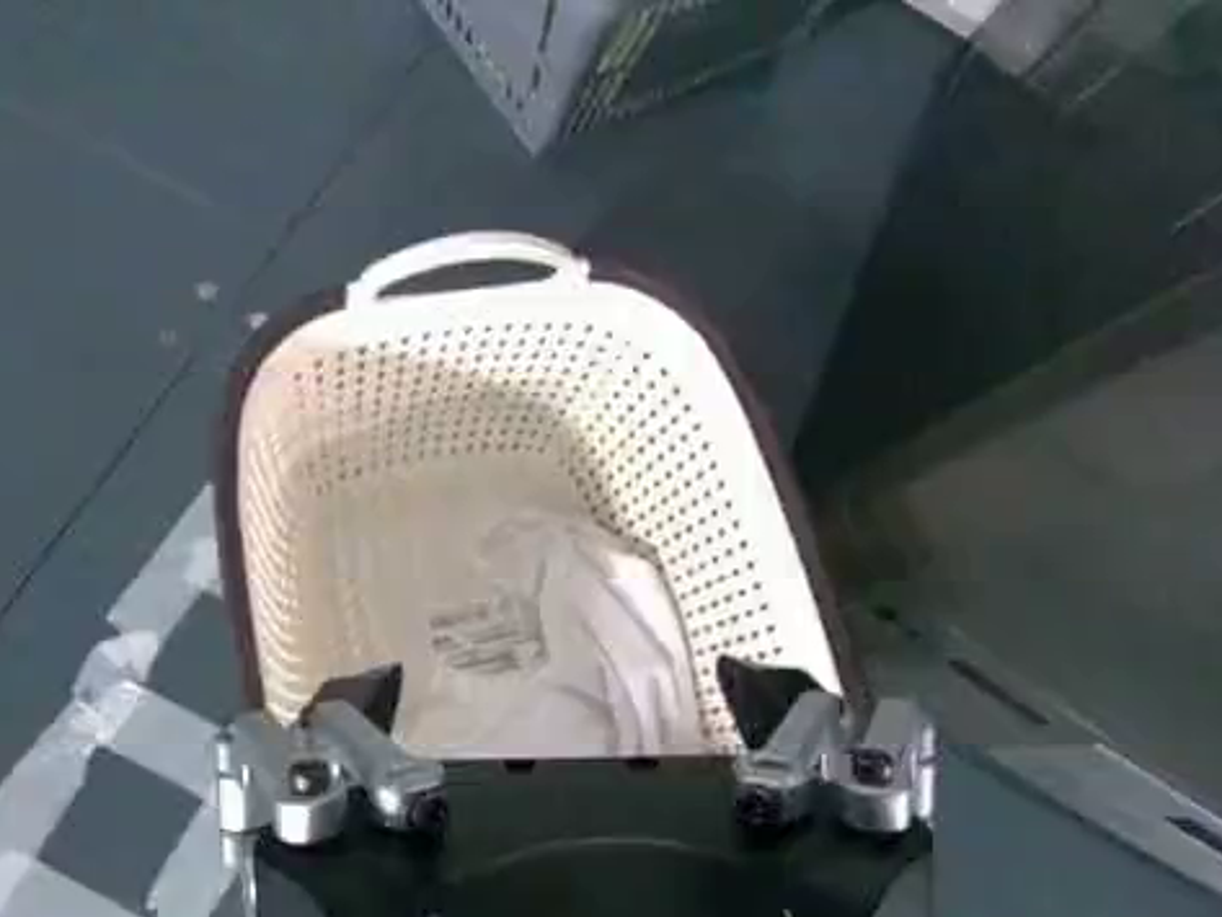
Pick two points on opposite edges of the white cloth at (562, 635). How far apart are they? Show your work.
Physical span ≈ 18.3 cm
Edge pixels: (435, 635), (683, 635)
Apparent span = 683 - 435 = 248 px
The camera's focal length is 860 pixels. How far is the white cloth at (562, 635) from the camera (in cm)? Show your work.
Depth = focal length × physical span / apparent span = 860 × 18.3 / 248 = 63.5 cm
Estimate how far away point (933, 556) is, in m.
0.555
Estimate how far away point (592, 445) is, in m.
0.647
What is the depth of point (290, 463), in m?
0.579
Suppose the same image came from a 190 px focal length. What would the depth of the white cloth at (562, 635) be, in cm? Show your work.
Depth = focal length × physical span / apparent span = 190 × 18.3 / 248 = 14.0 cm
